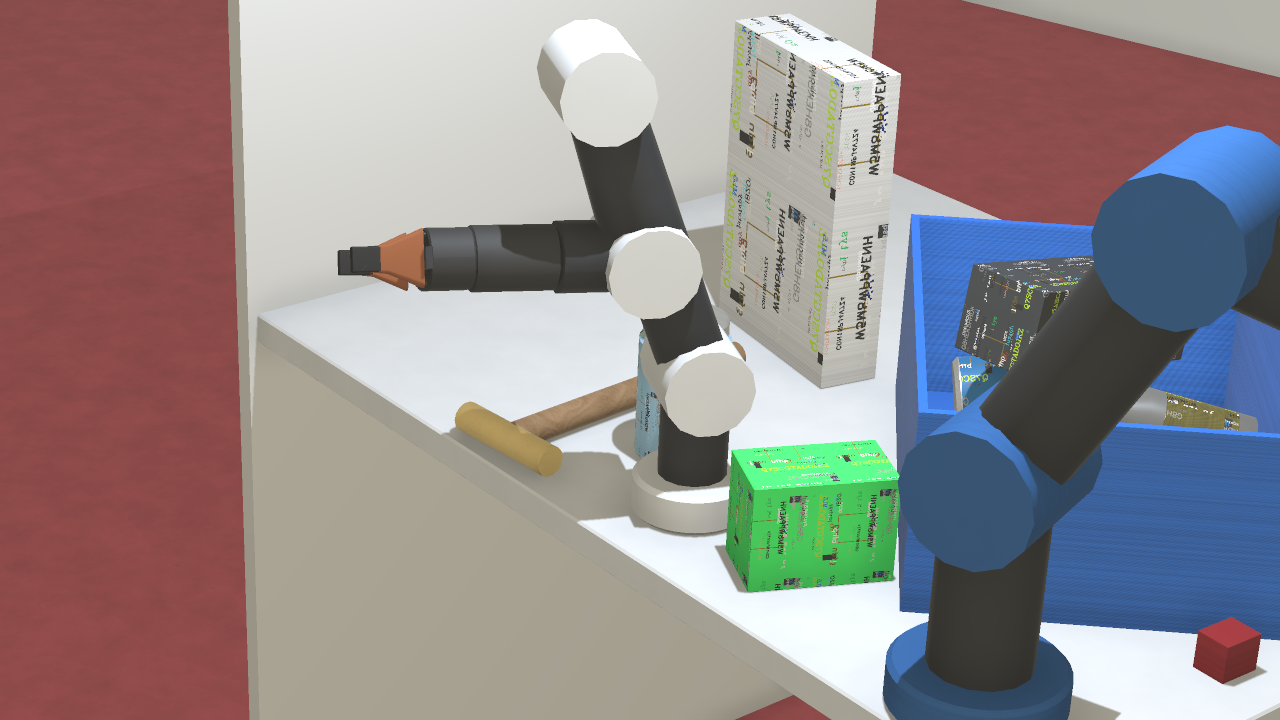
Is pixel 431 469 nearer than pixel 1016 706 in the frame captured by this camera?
No

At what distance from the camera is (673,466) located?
6.690 ft

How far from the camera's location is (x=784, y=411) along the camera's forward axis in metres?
2.253

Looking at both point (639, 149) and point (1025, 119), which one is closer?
point (639, 149)

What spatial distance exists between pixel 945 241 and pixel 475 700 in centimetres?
84.6

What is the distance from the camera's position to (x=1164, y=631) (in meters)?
1.932

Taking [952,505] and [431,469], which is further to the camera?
[431,469]

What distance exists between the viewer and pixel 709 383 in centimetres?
199.0

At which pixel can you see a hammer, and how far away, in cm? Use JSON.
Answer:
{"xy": [547, 424], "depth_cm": 216.7}

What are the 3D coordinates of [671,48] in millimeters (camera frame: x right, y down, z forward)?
(32, -321, 2615)

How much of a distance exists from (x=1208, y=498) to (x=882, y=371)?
19.89 inches

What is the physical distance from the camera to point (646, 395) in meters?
2.118

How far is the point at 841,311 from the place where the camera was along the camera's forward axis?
89.48 inches

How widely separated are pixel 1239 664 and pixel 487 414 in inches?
26.26

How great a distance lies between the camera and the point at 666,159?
2666 millimetres

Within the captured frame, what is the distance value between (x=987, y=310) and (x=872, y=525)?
195 millimetres

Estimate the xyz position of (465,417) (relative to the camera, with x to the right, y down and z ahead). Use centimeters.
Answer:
(-14.9, 4.9, 217.2)

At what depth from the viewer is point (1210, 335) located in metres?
2.251
